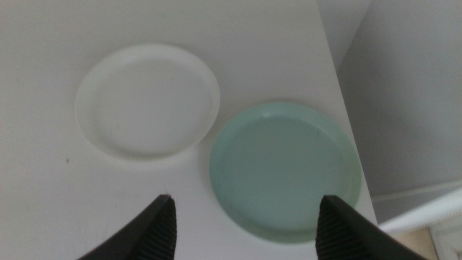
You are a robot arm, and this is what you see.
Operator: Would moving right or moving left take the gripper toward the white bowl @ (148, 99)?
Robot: left
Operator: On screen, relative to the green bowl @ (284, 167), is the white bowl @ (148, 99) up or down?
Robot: up
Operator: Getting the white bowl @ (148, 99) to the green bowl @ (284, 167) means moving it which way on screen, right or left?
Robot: right
